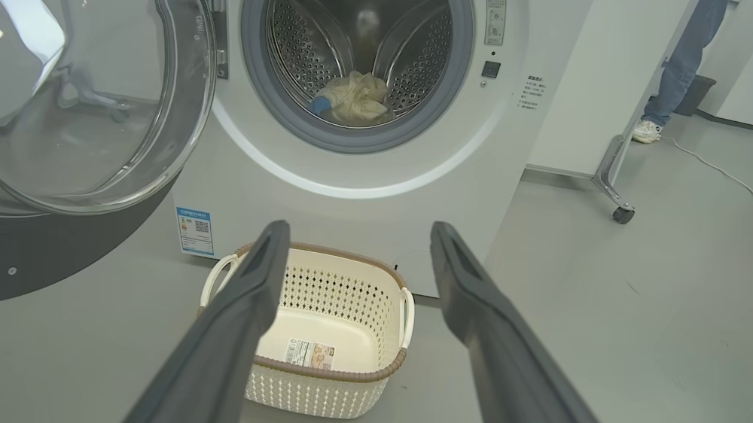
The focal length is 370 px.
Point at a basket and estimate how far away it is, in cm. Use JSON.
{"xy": [346, 308], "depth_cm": 67.5}
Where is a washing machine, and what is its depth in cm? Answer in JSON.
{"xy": [115, 48], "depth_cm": 35.3}
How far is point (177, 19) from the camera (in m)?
0.408
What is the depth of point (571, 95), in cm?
117.8
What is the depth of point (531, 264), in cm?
92.7
